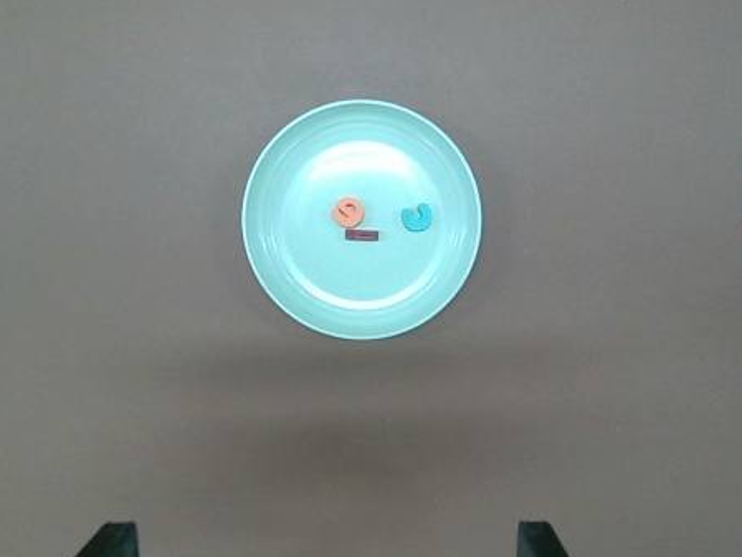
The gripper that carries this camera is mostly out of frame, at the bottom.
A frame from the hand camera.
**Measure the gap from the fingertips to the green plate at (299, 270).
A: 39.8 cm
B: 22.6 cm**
A

